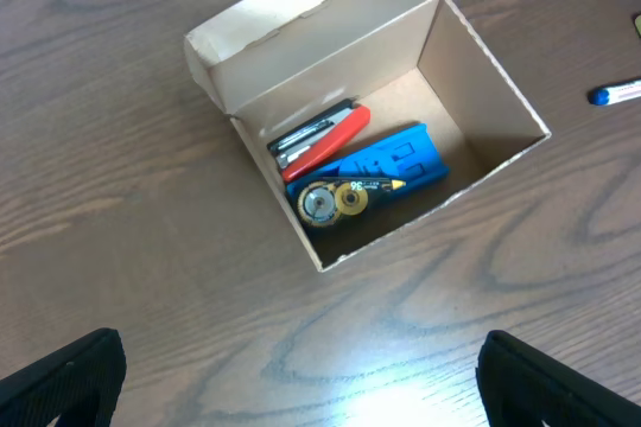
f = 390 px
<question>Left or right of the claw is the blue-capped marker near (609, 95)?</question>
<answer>right</answer>
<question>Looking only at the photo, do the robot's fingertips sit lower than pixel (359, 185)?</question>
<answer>yes</answer>
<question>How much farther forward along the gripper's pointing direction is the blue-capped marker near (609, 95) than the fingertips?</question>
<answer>about 0.294 metres</answer>
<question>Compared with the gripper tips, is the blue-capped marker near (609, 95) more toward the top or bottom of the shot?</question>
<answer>top</answer>
